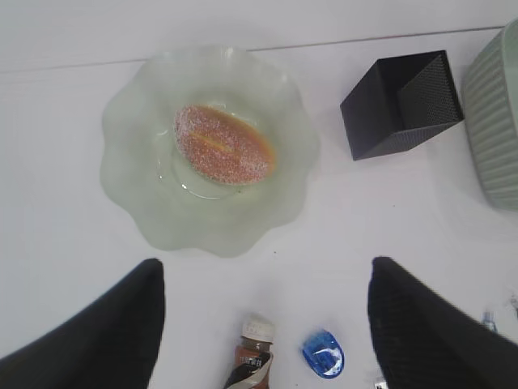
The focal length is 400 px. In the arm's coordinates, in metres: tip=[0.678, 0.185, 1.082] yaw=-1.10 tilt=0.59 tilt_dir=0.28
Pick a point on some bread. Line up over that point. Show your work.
Bread: pixel (222, 146)
Going straight down, the gripper lands at: (225, 271)
Error right in the image: about -0.009 m
Error up in the image: about 0.120 m
Image right, in the arm's axes = (cos(yaw), sin(yaw)) = (cos(-1.10), sin(-1.10)) = (0.454, -0.891)
Image up, in the arm's axes = (-sin(yaw), cos(yaw)) = (0.891, 0.454)
Move = error right * image right + error up * image up = -0.009 * (0.454, -0.891) + 0.120 * (0.891, 0.454) = (0.103, 0.062) m
New position = tip + move = (0.678, 0.185) + (0.103, 0.062) = (0.781, 0.247) m
Length of the move = sqrt(0.103^2 + 0.062^2) = 0.120 m
Lined up already (within 0.02 m)? 0.120 >= 0.02, so no
